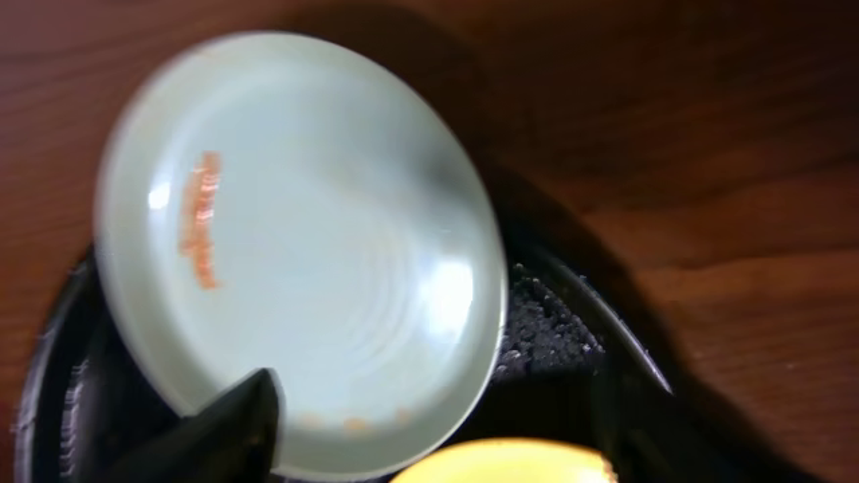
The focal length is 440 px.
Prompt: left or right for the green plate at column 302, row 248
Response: left

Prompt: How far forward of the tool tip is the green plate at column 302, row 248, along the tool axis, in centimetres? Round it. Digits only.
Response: 10

